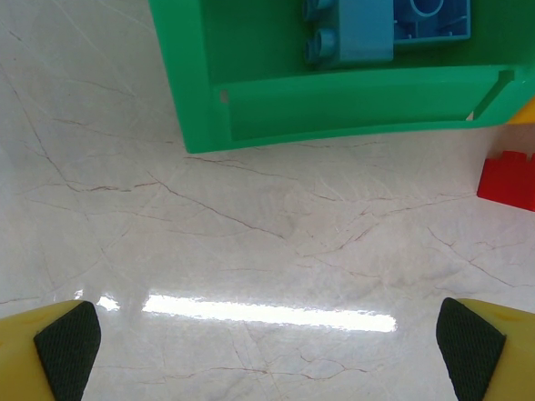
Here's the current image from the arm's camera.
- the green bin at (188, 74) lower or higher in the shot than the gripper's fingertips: higher
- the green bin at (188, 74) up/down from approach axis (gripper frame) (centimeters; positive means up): 5.7
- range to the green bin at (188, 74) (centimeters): 9.2
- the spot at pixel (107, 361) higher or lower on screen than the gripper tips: lower
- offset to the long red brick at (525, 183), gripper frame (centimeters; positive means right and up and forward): 10.9, 0.7, 6.6
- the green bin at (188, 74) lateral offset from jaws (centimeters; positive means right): -2.0
